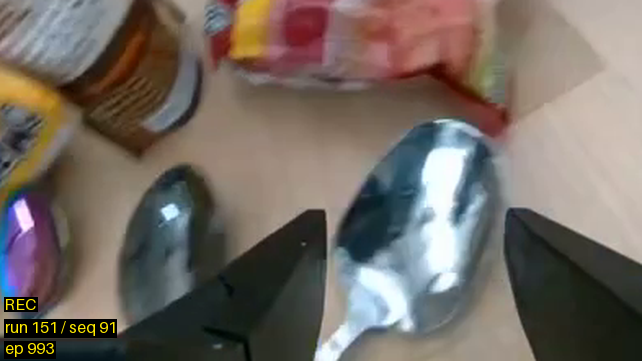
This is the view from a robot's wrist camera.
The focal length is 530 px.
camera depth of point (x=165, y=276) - 156 millimeters.
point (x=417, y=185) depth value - 140 millimeters.
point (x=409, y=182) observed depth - 141 millimeters.
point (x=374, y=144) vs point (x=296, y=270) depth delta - 87 millimeters.
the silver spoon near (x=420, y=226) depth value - 137 millimeters.
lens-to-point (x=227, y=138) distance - 187 millimeters.
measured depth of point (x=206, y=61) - 206 millimeters.
